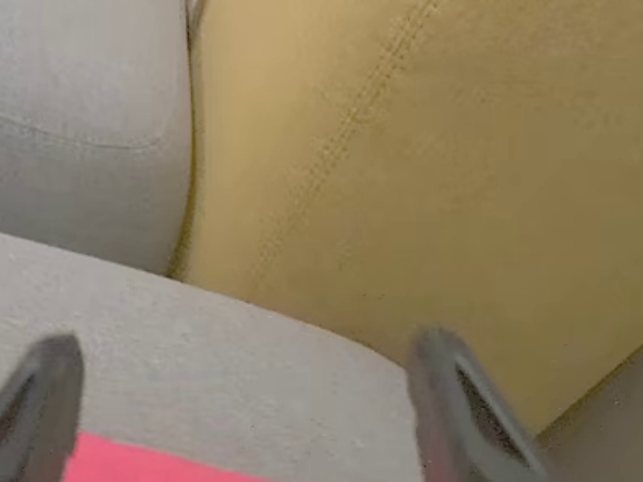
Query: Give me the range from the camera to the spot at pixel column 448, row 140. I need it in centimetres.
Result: 44cm.
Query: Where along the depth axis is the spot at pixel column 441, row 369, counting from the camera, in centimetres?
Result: 10cm.
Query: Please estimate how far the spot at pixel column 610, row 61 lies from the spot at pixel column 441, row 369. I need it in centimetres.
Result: 36cm.
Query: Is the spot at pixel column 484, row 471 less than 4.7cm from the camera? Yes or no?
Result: No.
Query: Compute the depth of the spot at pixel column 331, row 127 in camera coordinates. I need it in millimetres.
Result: 456mm.
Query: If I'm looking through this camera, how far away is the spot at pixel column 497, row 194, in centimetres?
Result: 46cm.
